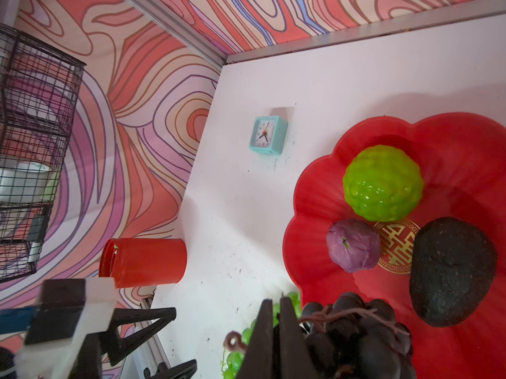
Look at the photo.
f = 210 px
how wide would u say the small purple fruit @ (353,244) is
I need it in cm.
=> Roughly 5.7cm
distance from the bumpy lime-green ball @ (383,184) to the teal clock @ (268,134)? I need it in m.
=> Roughly 0.238m
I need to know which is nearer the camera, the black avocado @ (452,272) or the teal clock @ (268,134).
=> The black avocado
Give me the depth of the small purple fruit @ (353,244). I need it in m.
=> Roughly 0.228m
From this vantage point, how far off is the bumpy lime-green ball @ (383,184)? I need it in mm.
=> Roughly 206mm
